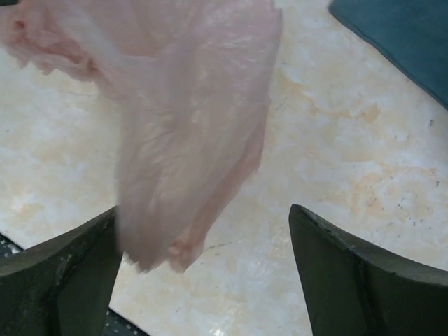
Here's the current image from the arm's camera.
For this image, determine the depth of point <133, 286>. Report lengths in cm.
26.5
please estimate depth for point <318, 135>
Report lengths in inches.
10.9
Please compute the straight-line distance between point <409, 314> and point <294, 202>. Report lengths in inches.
8.4
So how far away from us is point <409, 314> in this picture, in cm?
6.1
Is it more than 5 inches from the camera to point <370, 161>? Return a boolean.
True
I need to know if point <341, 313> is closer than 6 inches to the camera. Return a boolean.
True
